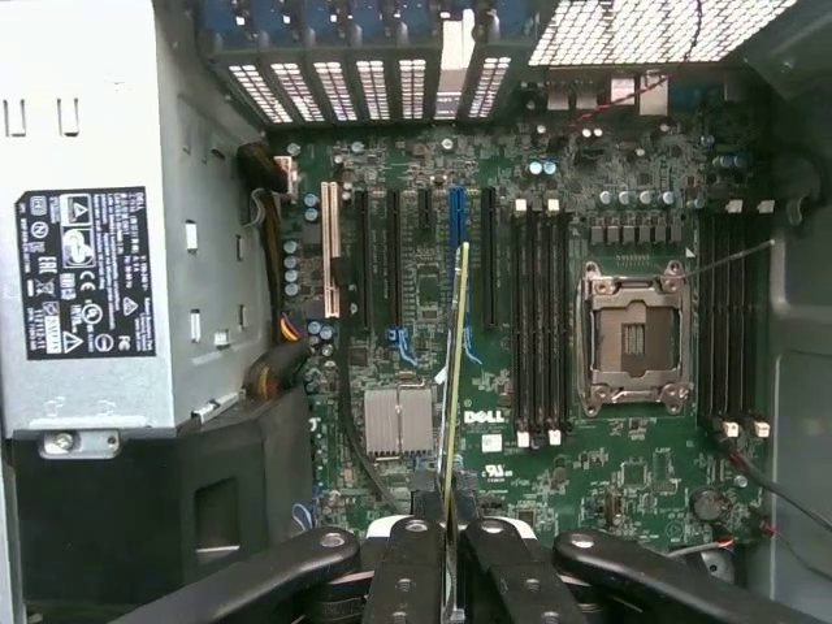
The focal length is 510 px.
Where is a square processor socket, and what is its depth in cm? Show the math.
Position in the image: (633, 330)
Edge pixels: (633, 278), (635, 402)
Span in the image = sqrt((635 - 633)**2 + (402 - 278)**2) = 124 px
True span ~ 8.3 cm
Depth = focal length * true span / span in the image = 510 * 8.3 / 124 = 34.1 cm
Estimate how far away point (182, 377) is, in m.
0.21
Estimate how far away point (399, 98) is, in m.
0.29
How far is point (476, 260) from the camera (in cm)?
33.8
